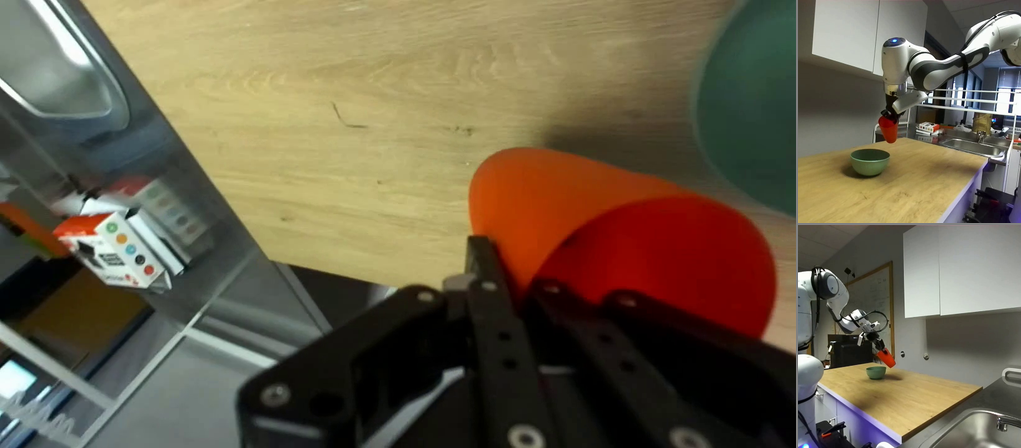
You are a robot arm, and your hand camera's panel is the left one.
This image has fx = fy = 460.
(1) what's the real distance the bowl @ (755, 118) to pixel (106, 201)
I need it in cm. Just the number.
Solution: 97.9
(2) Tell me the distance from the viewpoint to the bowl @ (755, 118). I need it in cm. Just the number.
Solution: 21.4
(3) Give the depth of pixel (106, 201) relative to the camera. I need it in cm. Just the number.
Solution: 86.9
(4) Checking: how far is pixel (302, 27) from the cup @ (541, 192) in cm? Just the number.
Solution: 29.5
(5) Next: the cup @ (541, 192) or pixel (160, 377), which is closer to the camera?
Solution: cup @ (541, 192)
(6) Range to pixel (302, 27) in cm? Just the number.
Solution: 37.4
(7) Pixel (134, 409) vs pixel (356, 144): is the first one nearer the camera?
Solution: no
